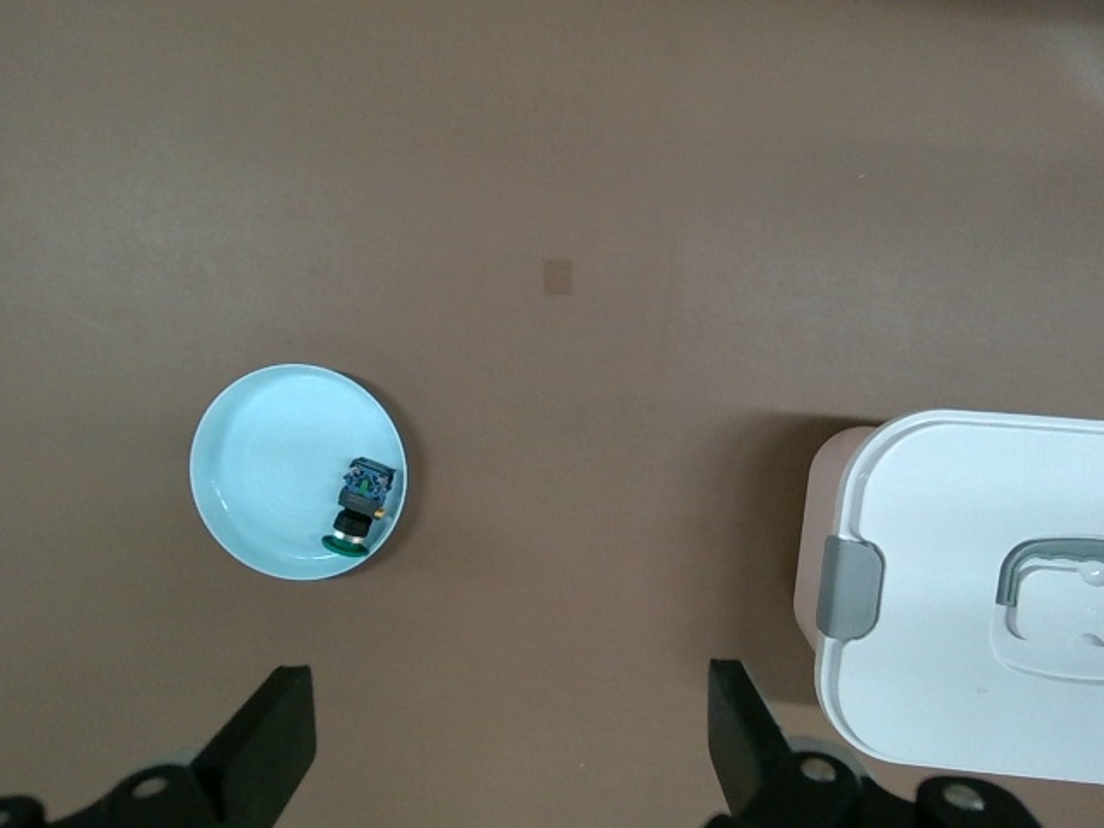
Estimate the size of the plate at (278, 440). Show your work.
Real size ≈ 18.4 cm
Opposite edges: (190, 471), (406, 471)
Apparent size = 406 - 190 = 216 px
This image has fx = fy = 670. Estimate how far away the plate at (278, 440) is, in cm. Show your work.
Distance = focal length × real size / apparent size = 670 × 18.4 / 216 = 57.1 cm
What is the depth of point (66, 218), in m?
0.567
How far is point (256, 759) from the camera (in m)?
0.121
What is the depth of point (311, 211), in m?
0.564
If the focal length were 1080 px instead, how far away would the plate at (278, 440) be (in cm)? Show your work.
Distance = focal length × real size / apparent size = 1080 × 18.4 / 216 = 92.0 cm
